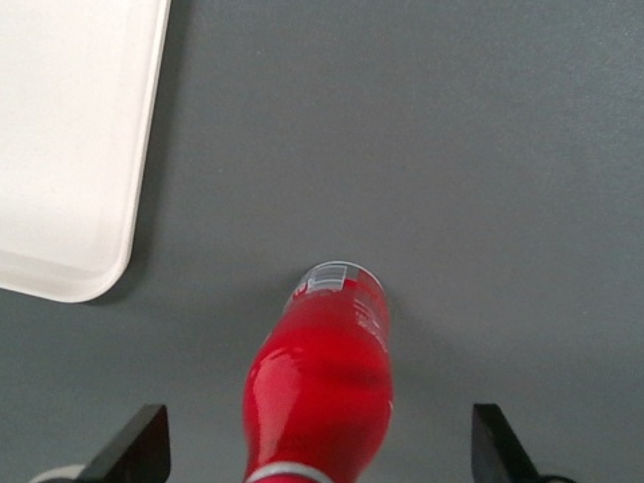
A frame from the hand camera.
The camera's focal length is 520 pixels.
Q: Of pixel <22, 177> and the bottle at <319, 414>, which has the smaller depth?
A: bottle at <319, 414>
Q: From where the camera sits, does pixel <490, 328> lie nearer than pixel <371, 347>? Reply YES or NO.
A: NO
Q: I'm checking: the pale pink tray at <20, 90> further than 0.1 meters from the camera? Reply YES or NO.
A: YES
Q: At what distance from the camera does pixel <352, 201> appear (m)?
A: 0.275
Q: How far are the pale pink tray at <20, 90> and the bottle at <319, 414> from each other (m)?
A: 0.243
